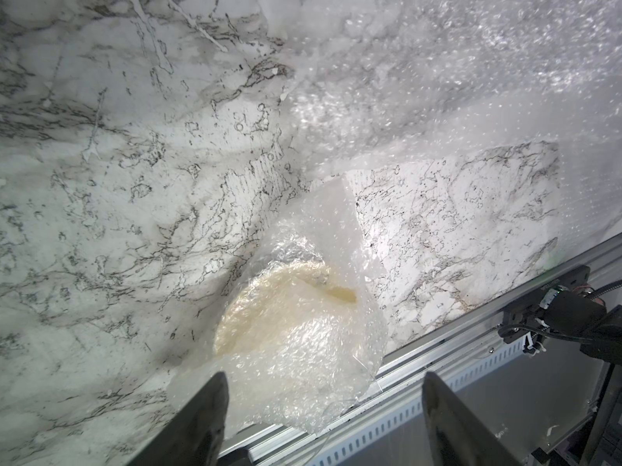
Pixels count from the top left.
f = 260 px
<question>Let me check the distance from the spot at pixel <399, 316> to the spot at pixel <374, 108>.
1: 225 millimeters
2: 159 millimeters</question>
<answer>1</answer>
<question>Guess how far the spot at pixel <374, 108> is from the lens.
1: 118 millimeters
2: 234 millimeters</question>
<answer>2</answer>
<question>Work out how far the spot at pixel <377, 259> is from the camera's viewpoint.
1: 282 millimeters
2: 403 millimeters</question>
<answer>1</answer>
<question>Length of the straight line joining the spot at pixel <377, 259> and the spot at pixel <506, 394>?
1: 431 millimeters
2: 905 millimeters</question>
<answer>1</answer>
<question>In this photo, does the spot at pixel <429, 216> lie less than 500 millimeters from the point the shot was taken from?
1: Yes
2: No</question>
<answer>1</answer>
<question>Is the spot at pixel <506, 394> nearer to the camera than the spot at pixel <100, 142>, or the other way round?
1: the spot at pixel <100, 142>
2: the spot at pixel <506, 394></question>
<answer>1</answer>
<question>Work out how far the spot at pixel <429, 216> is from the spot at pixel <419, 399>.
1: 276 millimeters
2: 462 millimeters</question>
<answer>1</answer>
